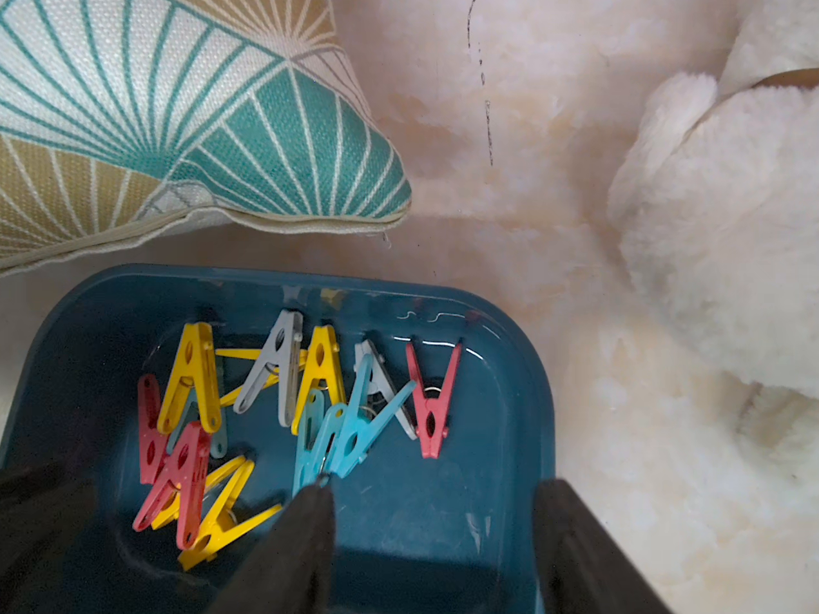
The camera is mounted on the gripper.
### Please report the distance between the fingertips and the white plush toy.
15.4 cm

### How far in front of the tool tip does the red clothespin seen at <430, 407> sit along the gripper's axis, ignoring sideways offset?
11.4 cm

### Need the left-right offset of the grey clothespin seen at <366, 350> wrt the fingertips.
3.6 cm left

### What advance is still needed to bring the fingertips level with the grey clothespin seen at <366, 350>?
13.4 cm

